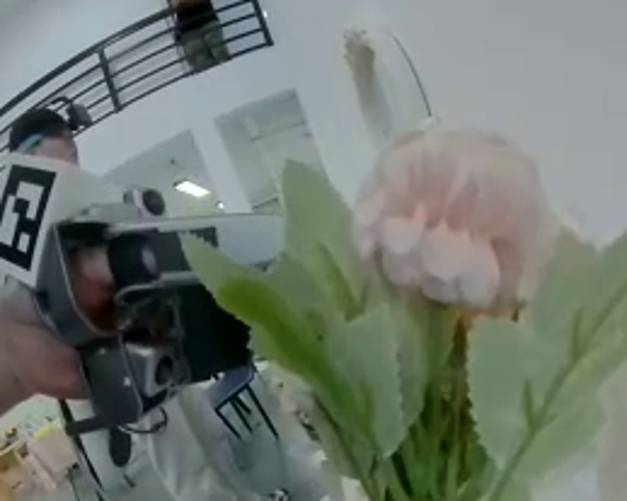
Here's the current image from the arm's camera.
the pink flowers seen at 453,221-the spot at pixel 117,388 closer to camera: The pink flowers seen at 453,221
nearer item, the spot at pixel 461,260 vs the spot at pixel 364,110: The spot at pixel 461,260
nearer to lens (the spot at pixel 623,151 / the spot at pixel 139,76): The spot at pixel 623,151
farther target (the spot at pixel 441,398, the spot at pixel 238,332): The spot at pixel 238,332
